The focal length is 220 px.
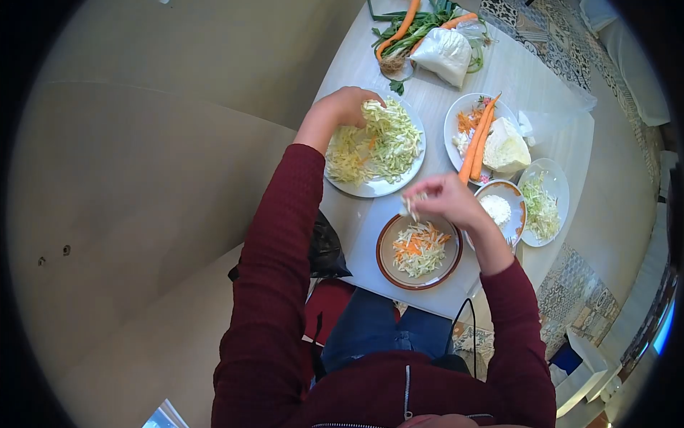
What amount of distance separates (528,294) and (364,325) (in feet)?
1.30

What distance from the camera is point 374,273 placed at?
20.01 inches

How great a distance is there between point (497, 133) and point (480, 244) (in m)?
0.26

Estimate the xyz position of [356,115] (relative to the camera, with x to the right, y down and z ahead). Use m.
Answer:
(0.021, -0.151, 0.316)

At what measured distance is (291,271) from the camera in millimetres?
249

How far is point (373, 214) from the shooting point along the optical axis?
481 millimetres

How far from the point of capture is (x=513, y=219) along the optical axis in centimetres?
40.6

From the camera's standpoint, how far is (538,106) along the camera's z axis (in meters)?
0.35

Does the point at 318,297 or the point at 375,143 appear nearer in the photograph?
the point at 375,143

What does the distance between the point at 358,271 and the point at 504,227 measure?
1.216ft

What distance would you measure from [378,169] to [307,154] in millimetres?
210

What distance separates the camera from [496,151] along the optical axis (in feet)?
1.16

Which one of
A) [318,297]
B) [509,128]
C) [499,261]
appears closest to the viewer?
[499,261]

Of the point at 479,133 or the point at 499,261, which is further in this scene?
the point at 479,133

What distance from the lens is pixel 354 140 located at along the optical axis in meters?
0.44

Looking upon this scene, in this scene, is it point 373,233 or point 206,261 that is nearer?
point 206,261

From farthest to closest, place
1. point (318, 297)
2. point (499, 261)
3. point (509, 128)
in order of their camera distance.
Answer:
point (318, 297)
point (509, 128)
point (499, 261)

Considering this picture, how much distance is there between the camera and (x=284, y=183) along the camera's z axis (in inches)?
10.28

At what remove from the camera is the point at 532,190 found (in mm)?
374

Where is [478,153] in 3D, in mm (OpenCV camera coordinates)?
(280, -127, 381)

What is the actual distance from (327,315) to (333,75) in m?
0.83

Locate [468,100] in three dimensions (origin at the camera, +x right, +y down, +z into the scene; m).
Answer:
(0.266, -0.241, 0.367)

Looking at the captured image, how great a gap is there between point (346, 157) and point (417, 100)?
202mm
